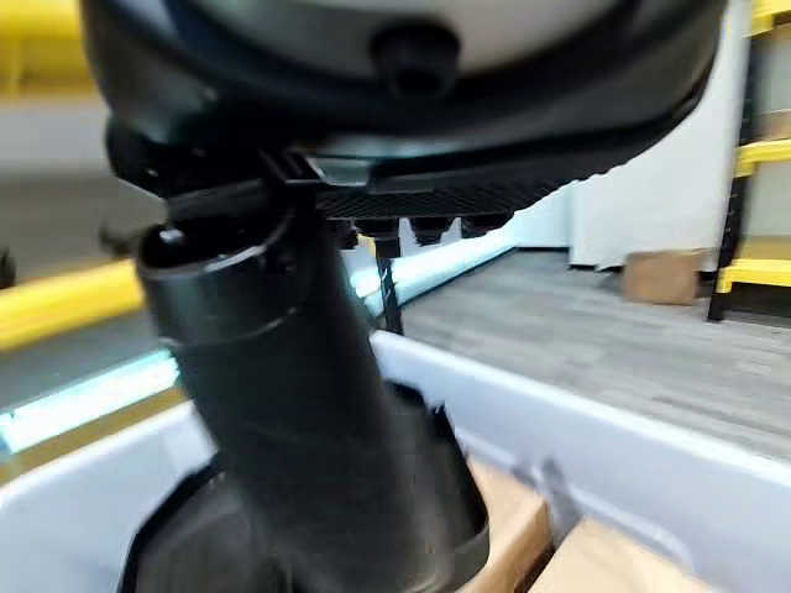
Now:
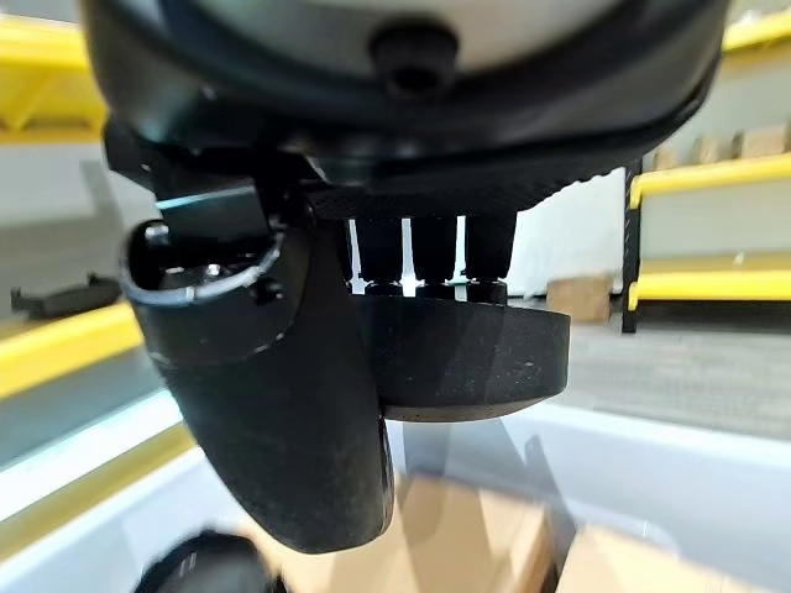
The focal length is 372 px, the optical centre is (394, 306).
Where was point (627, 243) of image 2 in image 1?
[729, 218]
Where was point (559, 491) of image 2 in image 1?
[565, 478]
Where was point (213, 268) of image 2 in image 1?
moved
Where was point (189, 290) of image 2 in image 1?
moved
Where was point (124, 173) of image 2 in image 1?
on the gripper
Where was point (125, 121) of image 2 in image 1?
on the gripper
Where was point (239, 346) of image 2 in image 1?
on the gripper
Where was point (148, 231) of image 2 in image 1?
on the gripper
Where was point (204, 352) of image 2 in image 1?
on the gripper
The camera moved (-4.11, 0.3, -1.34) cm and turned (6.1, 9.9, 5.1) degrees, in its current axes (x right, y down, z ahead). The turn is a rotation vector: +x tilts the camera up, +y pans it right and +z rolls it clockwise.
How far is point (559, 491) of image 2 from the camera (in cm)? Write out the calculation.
In image 1: (565, 478)
Lens distortion: small
Corrected for the turn = (565, 478) rotated by (-6.1, -9.9, -5.1) degrees = (515, 502)
Disparity in x = 515 - 559 = -44 px
Pixels from centre = 515 - 394 = 121 px
Depth = (focal length * move right - pixels from centre * move ahead) / disparity = (372 * (-4.11) - 121 * (-1.34)) / (-44) = (-1528.92 - (-162.14)) / (-44) = -1366.78 / (-44) = 31.1 cm
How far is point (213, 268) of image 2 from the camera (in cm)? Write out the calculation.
In image 1: it moved, so can't triangulate
Depth by eye ~ 6.4 cm
